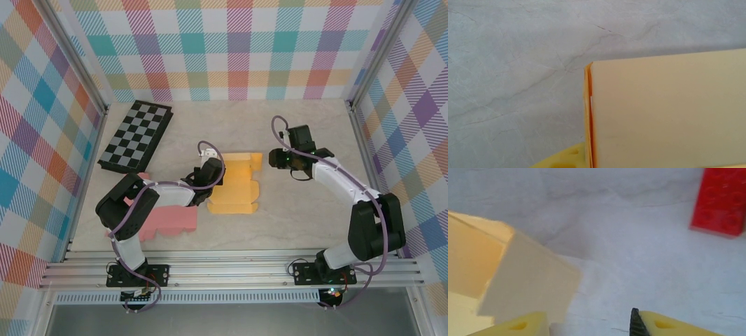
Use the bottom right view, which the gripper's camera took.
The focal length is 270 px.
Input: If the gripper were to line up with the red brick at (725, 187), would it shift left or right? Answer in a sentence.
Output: Relative to my fingers, the red brick at (725, 187) is on my right.
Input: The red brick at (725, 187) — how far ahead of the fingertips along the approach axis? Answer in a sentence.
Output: Projected onto the approach axis, the distance from the fingertips to the red brick at (725, 187) comes to 4.2 in.
